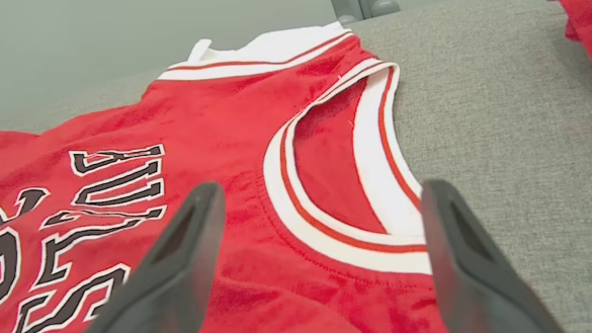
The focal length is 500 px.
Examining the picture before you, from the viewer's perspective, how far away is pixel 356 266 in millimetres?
194

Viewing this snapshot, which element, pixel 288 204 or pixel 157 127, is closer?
pixel 288 204

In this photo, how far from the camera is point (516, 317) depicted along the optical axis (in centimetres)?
7.6

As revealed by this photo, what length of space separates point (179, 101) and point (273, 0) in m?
0.401

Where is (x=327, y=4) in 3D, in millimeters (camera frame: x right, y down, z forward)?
(44, -228, 694)

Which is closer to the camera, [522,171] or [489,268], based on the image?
[489,268]

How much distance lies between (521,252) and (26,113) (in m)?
0.471

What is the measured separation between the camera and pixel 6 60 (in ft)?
2.717

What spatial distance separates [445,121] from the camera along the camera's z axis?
0.250m

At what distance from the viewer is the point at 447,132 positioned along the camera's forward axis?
0.800 ft

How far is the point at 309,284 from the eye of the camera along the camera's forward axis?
0.645ft

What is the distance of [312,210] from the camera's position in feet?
0.731

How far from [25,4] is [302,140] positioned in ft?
2.229

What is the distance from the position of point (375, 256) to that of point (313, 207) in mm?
42

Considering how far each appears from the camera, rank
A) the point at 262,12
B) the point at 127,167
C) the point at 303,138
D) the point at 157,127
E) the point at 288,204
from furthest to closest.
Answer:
the point at 262,12 → the point at 157,127 → the point at 127,167 → the point at 303,138 → the point at 288,204

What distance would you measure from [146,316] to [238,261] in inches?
5.47

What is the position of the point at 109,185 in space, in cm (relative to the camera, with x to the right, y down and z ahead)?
(-11.1, 1.1, 29.7)

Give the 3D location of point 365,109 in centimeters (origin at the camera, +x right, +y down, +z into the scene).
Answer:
(3.8, -3.1, 27.3)

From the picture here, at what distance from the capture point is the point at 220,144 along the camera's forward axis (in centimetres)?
29.3

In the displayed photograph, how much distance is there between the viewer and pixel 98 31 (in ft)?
2.510

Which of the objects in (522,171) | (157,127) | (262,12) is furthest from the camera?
(262,12)

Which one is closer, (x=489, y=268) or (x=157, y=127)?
(x=489, y=268)

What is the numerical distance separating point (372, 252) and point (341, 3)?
22.18 inches
